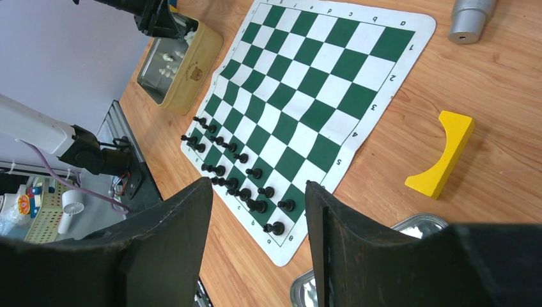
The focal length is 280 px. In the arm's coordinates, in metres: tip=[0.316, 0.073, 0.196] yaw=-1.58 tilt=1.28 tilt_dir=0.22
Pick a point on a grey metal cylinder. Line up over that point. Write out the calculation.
Grey metal cylinder: at (479, 12)
Going straight down, the gripper lands at: (369, 213)
Offset right in the picture ≈ 0.127 m
Offset up in the picture ≈ 0.164 m
Picture right, in the arm's axes = (cos(yaw), sin(yaw)) = (cos(-1.58), sin(-1.58)) = (-0.009, -1.000)
Picture up, in the arm's axes = (-sin(yaw), cos(yaw)) = (1.000, -0.009)
Move = offset right × picture right + offset up × picture up = 0.127 × (-0.009, -1.000) + 0.164 × (1.000, -0.009) = (0.163, -0.128) m
New position = tip + move = (0.316, 0.073) + (0.163, -0.128) = (0.479, -0.055) m
Length of the move = √(0.163² + (-0.128)²) = 0.207 m
Already lined up (within 0.02 m)? 0.207 ≥ 0.02, so no
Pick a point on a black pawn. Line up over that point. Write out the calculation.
Black pawn: at (277, 227)
Going straight down, the gripper lands at: (369, 213)
Offset right in the picture ≈ -0.115 m
Offset up in the picture ≈ -0.010 m
Picture right, in the arm's axes = (cos(yaw), sin(yaw)) = (cos(-1.58), sin(-1.58)) = (-0.009, -1.000)
Picture up, in the arm's axes = (-sin(yaw), cos(yaw)) = (1.000, -0.009)
Move = offset right × picture right + offset up × picture up = -0.115 × (-0.009, -1.000) + (-0.010) × (1.000, -0.009) = (-0.009, 0.115) m
New position = tip + move = (0.316, 0.073) + (-0.009, 0.115) = (0.307, 0.188) m
Length of the move = √((-0.009)² + 0.115²) = 0.115 m
Already lined up (within 0.02 m)? 0.115 ≥ 0.02, so no
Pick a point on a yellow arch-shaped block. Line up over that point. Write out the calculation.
Yellow arch-shaped block: at (427, 181)
Going straight down, the gripper lands at: (369, 213)
Offset right in the picture ≈ 0.063 m
Offset up in the picture ≈ 0.020 m
Picture right, in the arm's axes = (cos(yaw), sin(yaw)) = (cos(-1.58), sin(-1.58)) = (-0.009, -1.000)
Picture up, in the arm's axes = (-sin(yaw), cos(yaw)) = (1.000, -0.009)
Move = offset right × picture right + offset up × picture up = 0.063 × (-0.009, -1.000) + 0.020 × (1.000, -0.009) = (0.019, -0.063) m
New position = tip + move = (0.316, 0.073) + (0.019, -0.063) = (0.335, 0.010) m
Length of the move = √(0.019² + (-0.063)²) = 0.066 m
Already lined up (within 0.02 m)? 0.066 ≥ 0.02, so no
